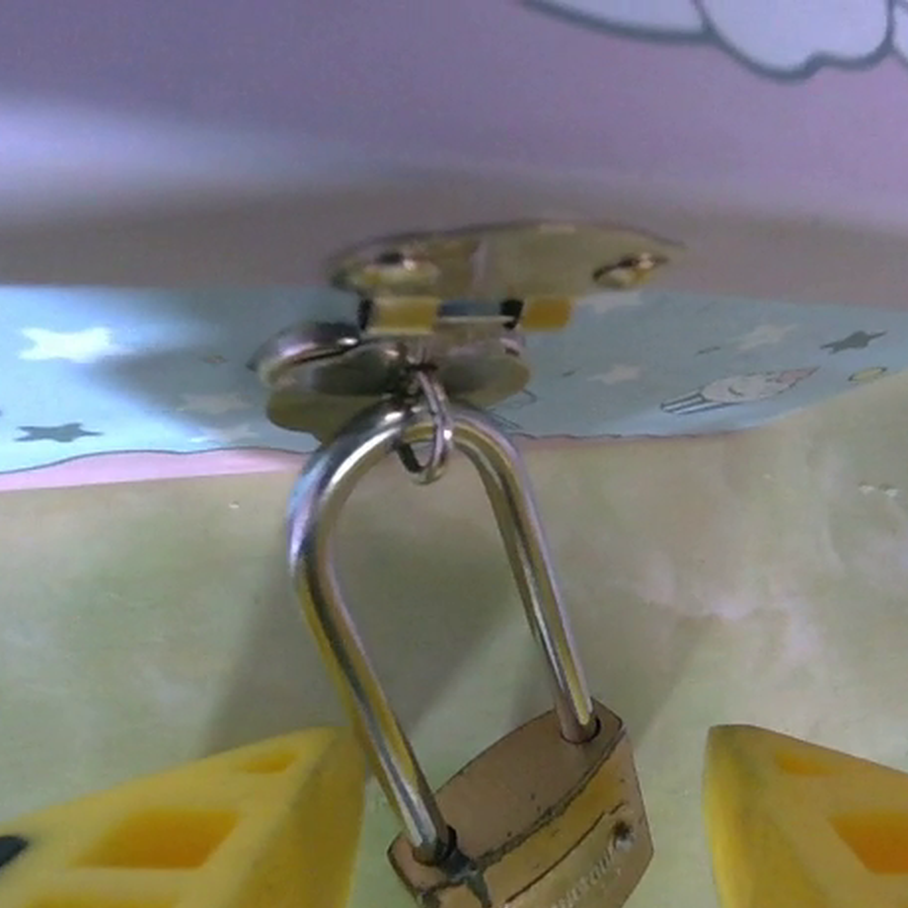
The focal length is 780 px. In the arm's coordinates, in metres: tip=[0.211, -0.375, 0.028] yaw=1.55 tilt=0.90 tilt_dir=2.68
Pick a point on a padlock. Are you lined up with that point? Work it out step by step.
Padlock: pixel (529, 849)
Spot straight below the gripper: (532, 715)
Gap right in the picture ≈ -0.004 m
Gap up in the picture ≈ -0.014 m
Picture right, in the arm's axes = (cos(yaw), sin(yaw)) = (cos(1.55), sin(1.55)) = (0.021, 1.000)
Picture up, in the arm's axes = (-sin(yaw), cos(yaw)) = (-1.000, 0.021)
Move = gap right × picture right + gap up × picture up = -0.004 × (0.021, 1.000) + (-0.014) × (-1.000, 0.021) = (0.014, -0.004) m
New position = tip + move = (0.211, -0.375) + (0.014, -0.004) = (0.225, -0.379) m
Length of the move = √(0.014² + (-0.004)²) = 0.015 m
Lined up (within 0.02 m)? 0.015 < 0.02, so yes
